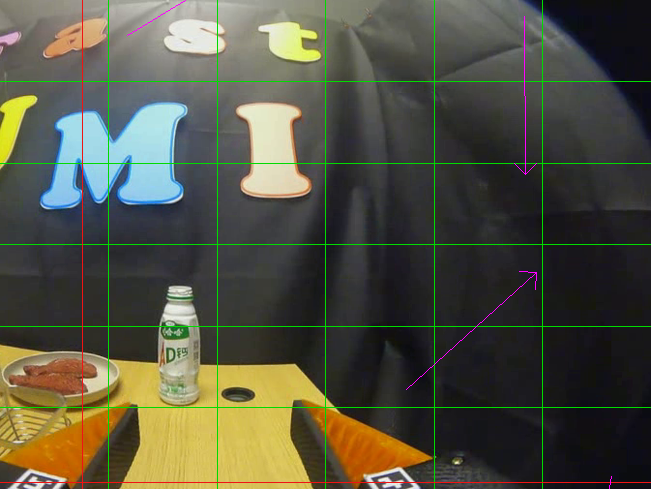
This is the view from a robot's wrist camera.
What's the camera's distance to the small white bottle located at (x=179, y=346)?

around 38.5 cm

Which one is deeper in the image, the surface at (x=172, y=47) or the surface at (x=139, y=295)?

the surface at (x=172, y=47)

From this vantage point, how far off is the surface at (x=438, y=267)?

around 68.5 cm

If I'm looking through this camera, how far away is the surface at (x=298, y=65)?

around 82.4 cm

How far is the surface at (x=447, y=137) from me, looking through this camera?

around 69.1 cm

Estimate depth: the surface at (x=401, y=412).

around 66.3 cm

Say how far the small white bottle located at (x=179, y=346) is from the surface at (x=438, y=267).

around 55.9 cm

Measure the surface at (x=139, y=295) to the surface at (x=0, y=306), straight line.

around 36.2 cm

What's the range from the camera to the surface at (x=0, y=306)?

around 41.4 cm

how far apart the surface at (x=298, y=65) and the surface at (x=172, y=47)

around 37.0 cm

